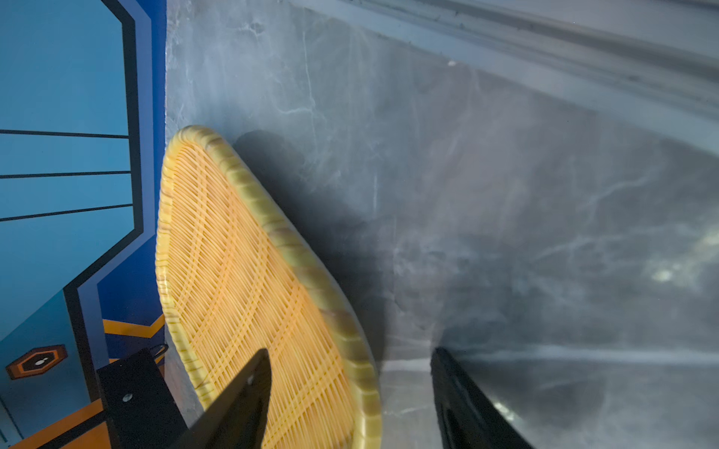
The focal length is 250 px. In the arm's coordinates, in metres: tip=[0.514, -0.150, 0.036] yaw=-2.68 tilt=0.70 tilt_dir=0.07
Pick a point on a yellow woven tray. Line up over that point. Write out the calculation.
Yellow woven tray: pixel (242, 272)
Where the gripper would land: (353, 363)
Gap right in the image: about -0.106 m
Gap up in the image: about 0.001 m
Image right, in the arm's axes = (cos(yaw), sin(yaw)) = (cos(-2.68), sin(-2.68)) = (-0.895, -0.445)
Image up, in the arm's axes = (-sin(yaw), cos(yaw)) = (0.445, -0.895)
Move = gap right * image right + gap up * image up = -0.106 * (-0.895, -0.445) + 0.001 * (0.445, -0.895) = (0.095, 0.046) m
New position = tip + move = (0.514, -0.150) + (0.095, 0.046) = (0.609, -0.104) m
Distance to move = sqrt(0.095^2 + 0.046^2) = 0.106 m
Lined up to begin with (within 0.02 m)? 0.106 >= 0.02, so no
